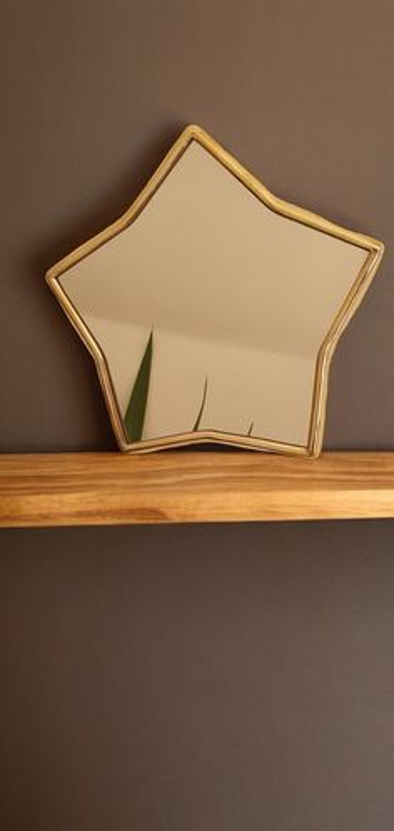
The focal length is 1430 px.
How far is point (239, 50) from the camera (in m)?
1.165
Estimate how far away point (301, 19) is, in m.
1.173
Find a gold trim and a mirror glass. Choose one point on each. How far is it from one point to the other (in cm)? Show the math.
Gold trim: at (272, 206), depth ≈ 115.5 cm
Mirror glass: at (212, 309), depth ≈ 116.9 cm
Difference across the image ≈ 9.6 cm
Depth difference = 116.9 - 115.5 = 1.4 cm
Distance = sqrt(difference across the image^2 + depth difference^2) = sqrt(9.6^2 + 1.4^2) = 9.7 cm
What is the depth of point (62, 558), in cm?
120.2
